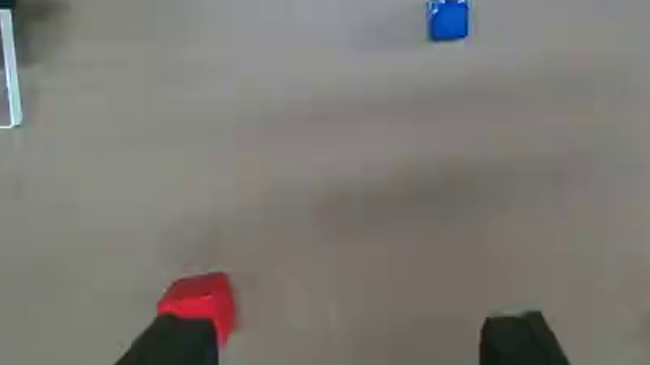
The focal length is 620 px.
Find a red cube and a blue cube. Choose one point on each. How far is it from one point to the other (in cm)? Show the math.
Red cube: pixel (200, 301), depth ≈ 52.1 cm
Blue cube: pixel (447, 18), depth ≈ 49.5 cm
Gap across the image ≈ 31.2 cm
Depth gap = 52.1 - 49.5 = 2.6 cm
Straight-line distance = √(gap across the image² + depth gap²) = √(31.2² + 2.6²) = 31.3 cm
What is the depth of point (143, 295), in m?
0.568
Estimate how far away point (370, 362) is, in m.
0.589
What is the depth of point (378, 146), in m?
0.550
